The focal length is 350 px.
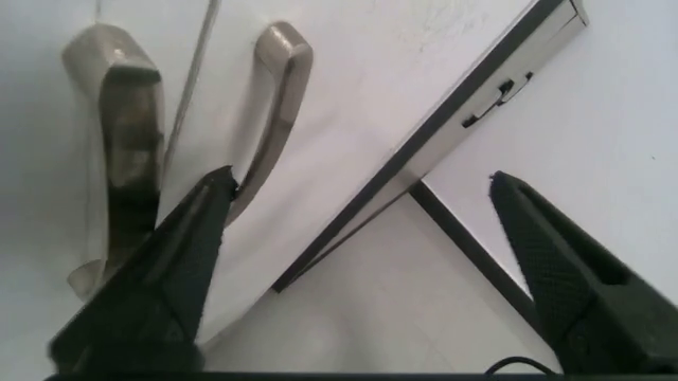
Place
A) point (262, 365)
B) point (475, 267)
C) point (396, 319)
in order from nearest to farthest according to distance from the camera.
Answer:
point (262, 365)
point (396, 319)
point (475, 267)

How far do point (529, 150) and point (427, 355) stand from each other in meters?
0.624

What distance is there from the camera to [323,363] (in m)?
0.763

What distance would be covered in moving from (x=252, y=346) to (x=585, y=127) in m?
0.965

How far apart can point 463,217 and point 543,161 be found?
296 millimetres

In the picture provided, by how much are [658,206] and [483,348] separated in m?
0.578

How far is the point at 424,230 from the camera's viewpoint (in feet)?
3.825

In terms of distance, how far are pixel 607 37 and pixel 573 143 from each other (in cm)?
25.5

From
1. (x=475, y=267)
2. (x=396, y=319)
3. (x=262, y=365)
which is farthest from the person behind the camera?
(x=475, y=267)

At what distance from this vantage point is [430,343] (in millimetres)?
916

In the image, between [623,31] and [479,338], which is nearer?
[623,31]

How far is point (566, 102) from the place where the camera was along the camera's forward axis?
0.874m

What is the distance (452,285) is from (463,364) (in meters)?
0.234

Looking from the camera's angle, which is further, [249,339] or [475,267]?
[475,267]

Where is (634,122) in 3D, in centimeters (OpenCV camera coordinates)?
(71.9, -17.6, 81.9)

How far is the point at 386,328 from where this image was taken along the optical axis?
0.892 m

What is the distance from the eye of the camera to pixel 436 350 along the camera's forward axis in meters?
0.912

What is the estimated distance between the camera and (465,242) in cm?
116.1

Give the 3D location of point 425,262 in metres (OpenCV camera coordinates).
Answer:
(0.280, 0.213, 1.082)

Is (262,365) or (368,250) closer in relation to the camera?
(262,365)

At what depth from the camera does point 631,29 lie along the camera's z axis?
0.760 m

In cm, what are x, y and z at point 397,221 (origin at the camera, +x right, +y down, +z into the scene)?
(20.3, 8.8, 113.8)

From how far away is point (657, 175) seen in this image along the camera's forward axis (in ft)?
2.730
